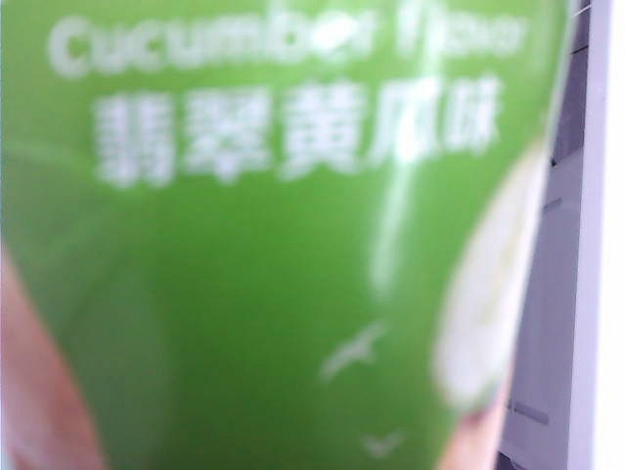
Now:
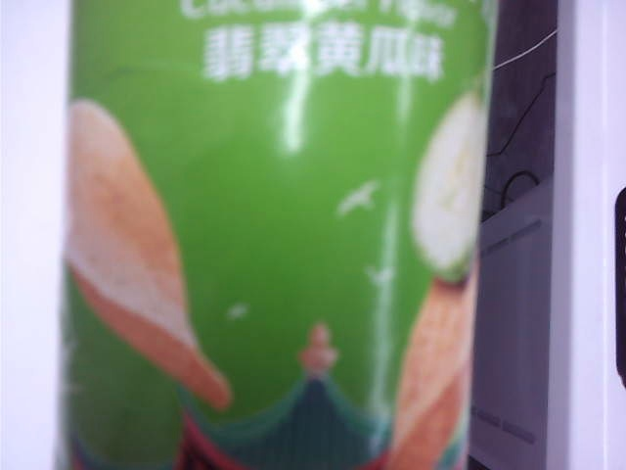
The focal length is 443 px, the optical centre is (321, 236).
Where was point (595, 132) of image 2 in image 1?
out of view
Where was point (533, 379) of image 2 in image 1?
[547, 361]
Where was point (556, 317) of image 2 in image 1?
[582, 290]
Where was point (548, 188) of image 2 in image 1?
[569, 166]
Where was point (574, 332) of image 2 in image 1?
[602, 304]
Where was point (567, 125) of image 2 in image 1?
[601, 89]
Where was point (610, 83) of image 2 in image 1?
out of view
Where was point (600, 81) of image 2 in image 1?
out of view
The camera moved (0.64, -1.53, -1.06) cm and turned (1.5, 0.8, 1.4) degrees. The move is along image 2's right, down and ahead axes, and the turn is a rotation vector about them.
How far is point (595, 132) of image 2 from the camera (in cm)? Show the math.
Match in image 1: out of view, so can't triangulate
Depth by eye ≈ 27.3 cm
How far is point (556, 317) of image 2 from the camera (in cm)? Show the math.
Match in image 1: (582, 290)
Lens distortion: small
Without the rotation = (582, 290) rotated by (-1.5, -0.8, -1.4) degrees = (576, 295)
Shift in y = 295 − 317 = -22 px
Pixels from centre = 295 − 236 = 59 px
Depth = (focal length × move down − pixels from centre × move ahead) ÷ shift = (443 × (-1.53) − 59 × (-1.06)) ÷ (-22) = (-677.79 − (-62.54)) ÷ (-22) = -615.25 ÷ (-22) = 28.0 cm
